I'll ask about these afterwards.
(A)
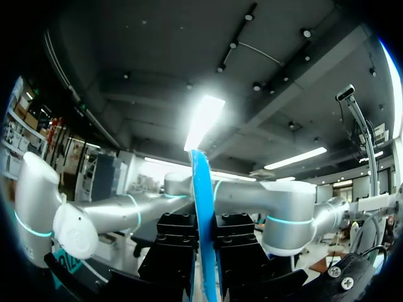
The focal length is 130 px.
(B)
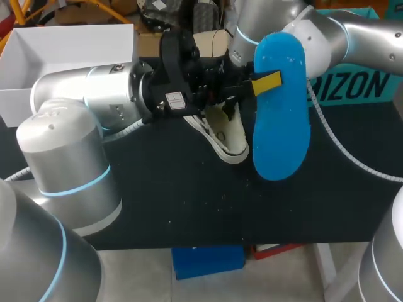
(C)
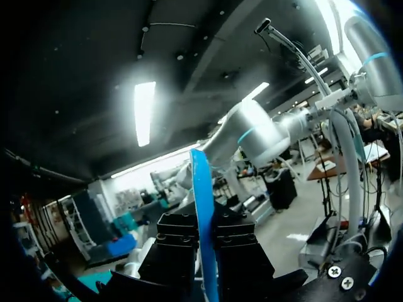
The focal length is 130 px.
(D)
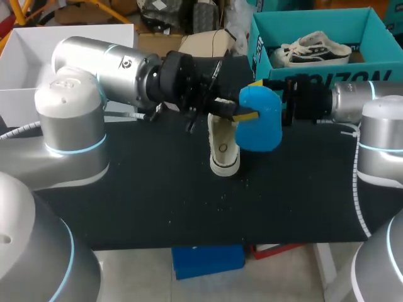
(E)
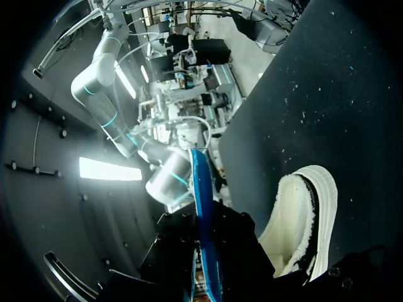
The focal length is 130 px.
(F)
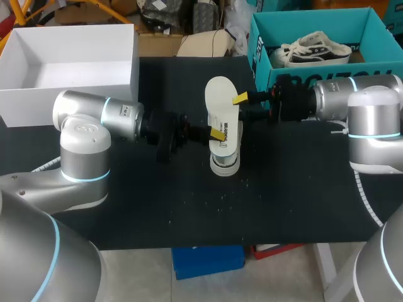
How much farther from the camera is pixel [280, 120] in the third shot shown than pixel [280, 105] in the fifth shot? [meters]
0.21
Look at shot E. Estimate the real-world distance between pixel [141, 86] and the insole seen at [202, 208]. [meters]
5.97
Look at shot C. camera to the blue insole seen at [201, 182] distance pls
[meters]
0.10
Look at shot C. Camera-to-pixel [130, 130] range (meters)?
3.30
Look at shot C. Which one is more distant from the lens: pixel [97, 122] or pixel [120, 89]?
pixel [97, 122]
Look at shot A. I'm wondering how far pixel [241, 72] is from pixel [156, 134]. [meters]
2.93
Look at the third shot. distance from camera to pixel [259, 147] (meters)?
0.32
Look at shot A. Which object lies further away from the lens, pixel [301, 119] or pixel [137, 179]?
pixel [137, 179]
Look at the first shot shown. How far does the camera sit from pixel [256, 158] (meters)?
4.04
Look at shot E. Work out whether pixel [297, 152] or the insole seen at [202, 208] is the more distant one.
pixel [297, 152]
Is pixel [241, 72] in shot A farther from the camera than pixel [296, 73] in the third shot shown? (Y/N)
N
